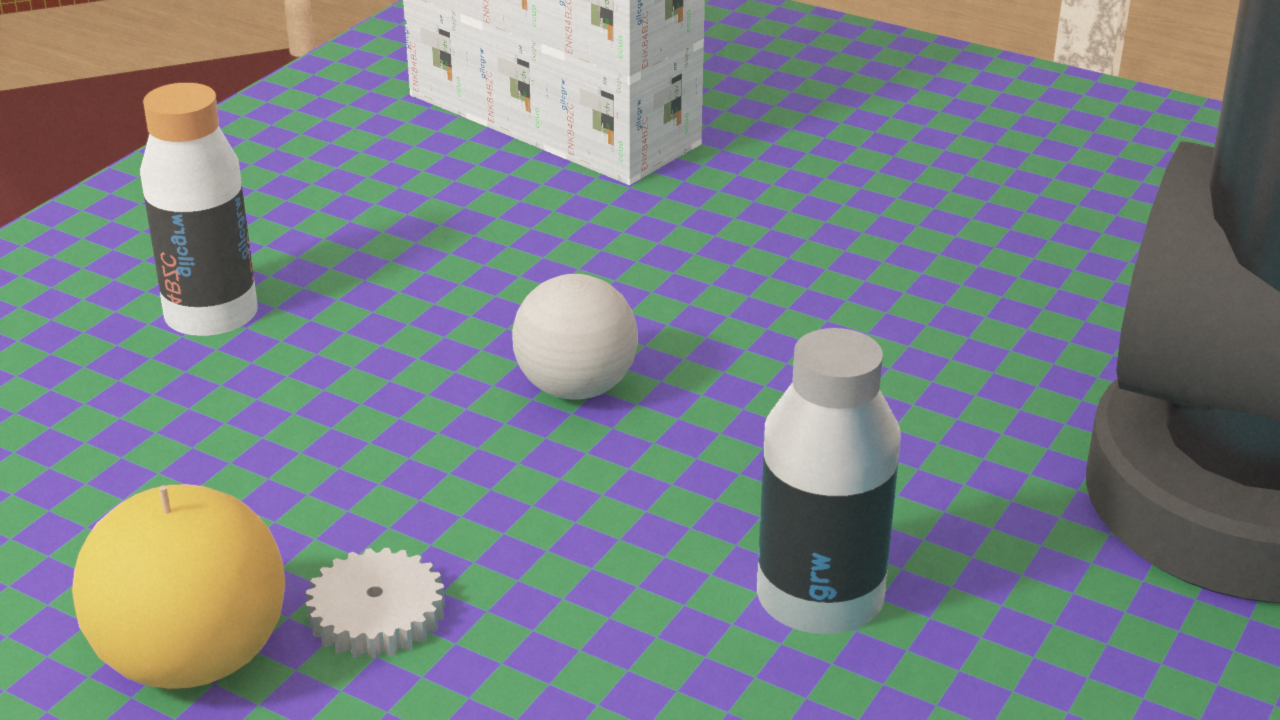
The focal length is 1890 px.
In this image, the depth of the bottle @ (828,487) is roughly 64.5 centimetres.
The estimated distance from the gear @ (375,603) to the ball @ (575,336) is 14.8 centimetres.
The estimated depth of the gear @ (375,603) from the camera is 68.1 centimetres.
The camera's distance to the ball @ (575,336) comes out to 76.9 centimetres.
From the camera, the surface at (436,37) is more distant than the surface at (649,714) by 35.8 centimetres.
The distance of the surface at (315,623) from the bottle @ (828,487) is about 19.1 centimetres.
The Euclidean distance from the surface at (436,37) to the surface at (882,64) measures 25.8 centimetres.
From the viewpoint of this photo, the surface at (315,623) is 67.7 centimetres away.
